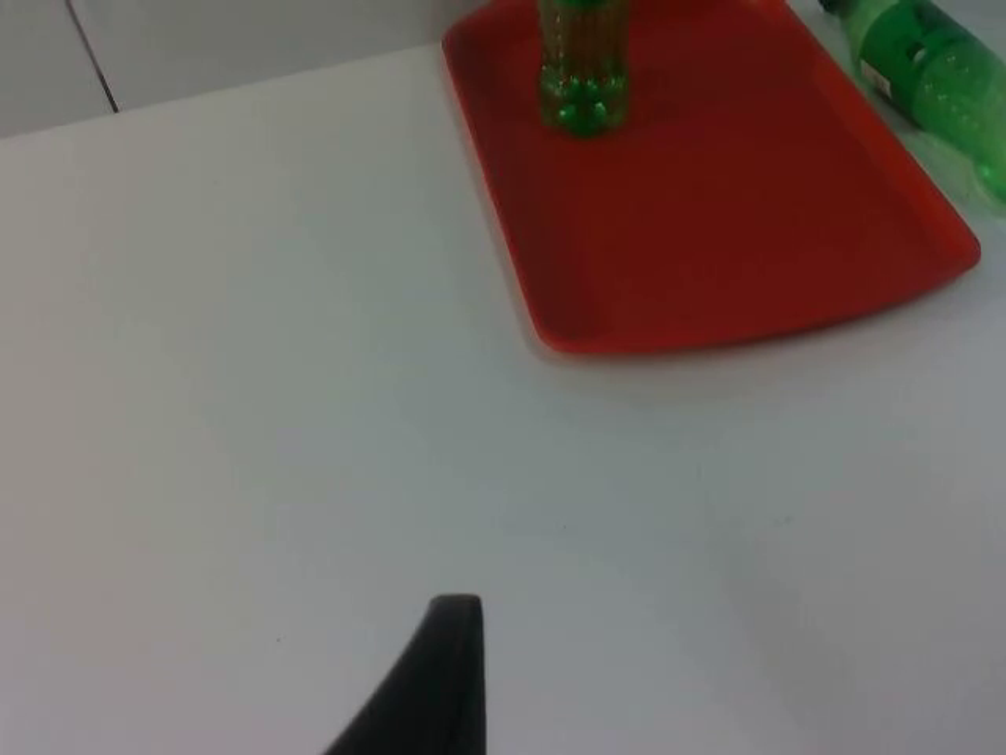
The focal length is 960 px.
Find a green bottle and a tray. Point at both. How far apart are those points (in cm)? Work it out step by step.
Green bottle: at (917, 55), depth: about 60.8 cm
Tray: at (752, 205), depth: about 59.7 cm
Difference in the image plane: about 14.1 cm
Depth difference = 60.8 - 59.7 = 1.1 cm
Distance = sqrt(difference in the image plane^2 + depth difference^2) = sqrt(14.1^2 + 1.1^2) = 14.1 cm
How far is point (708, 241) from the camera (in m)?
0.58
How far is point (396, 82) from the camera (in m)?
0.71
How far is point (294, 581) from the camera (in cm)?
45.1
